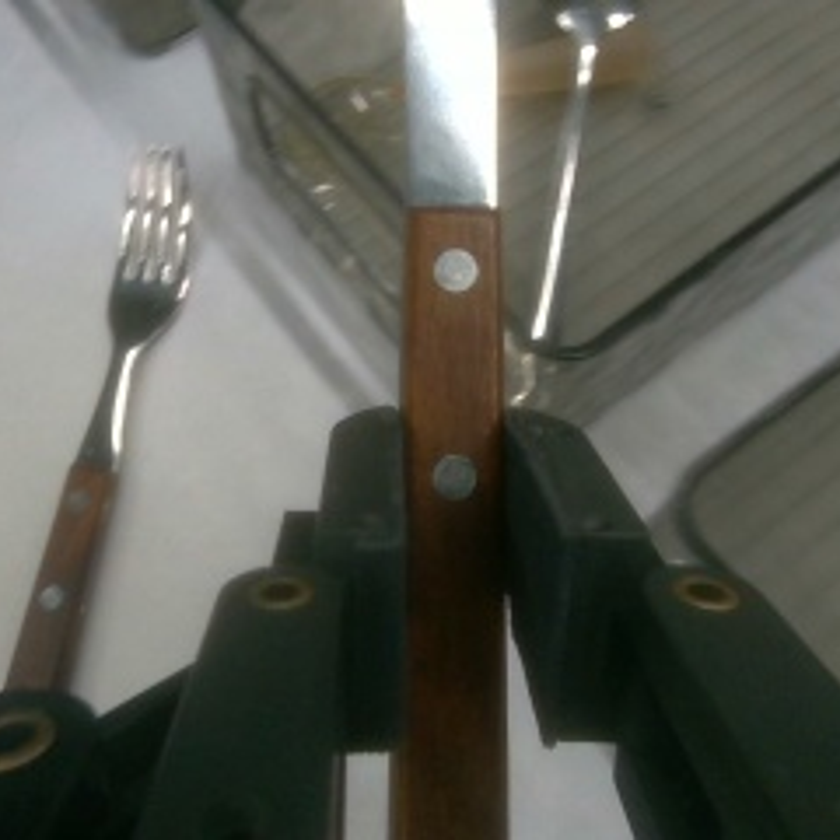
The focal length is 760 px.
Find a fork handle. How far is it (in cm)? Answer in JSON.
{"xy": [47, 645], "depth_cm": 19.3}
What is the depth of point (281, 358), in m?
0.233
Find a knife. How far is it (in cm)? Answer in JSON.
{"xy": [449, 771], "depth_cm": 8.4}
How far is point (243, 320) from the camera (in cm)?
23.8
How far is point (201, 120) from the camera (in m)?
0.268
